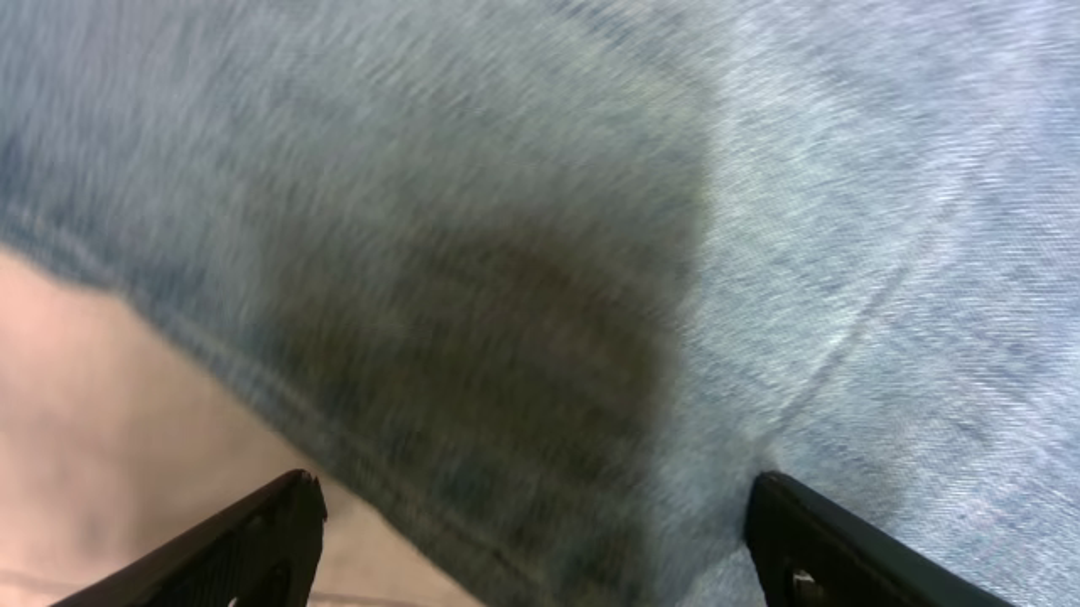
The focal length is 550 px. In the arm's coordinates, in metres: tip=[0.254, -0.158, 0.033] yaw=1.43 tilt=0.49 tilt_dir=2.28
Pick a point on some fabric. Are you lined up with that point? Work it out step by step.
Fabric: at (598, 255)
Where the gripper would land: (534, 501)
Offset right in the image ≈ 0.006 m
Offset up in the image ≈ 0.042 m
Image right, in the arm's axes = (cos(yaw), sin(yaw)) = (cos(1.43), sin(1.43)) = (0.140, 0.990)
Image up, in the arm's axes = (-sin(yaw), cos(yaw)) = (-0.990, 0.140)
Move = offset right × image right + offset up × image up = 0.006 × (0.140, 0.990) + 0.042 × (-0.990, 0.140) = (-0.041, 0.012) m
Target = tip + move = (0.254, -0.158) + (-0.041, 0.012) = (0.213, -0.146) m
Distance to move = √((-0.041)² + 0.012²) = 0.043 m
Lined up (within 0.02 m)? 0.043 ≥ 0.02, so no
